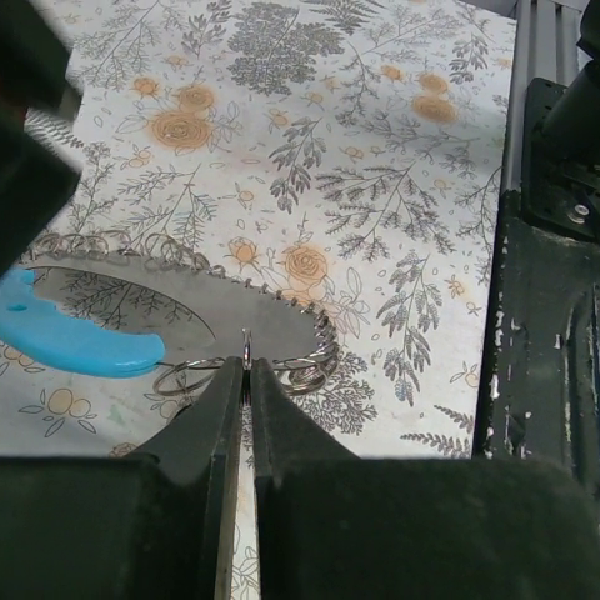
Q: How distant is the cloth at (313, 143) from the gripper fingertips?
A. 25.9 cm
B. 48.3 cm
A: A
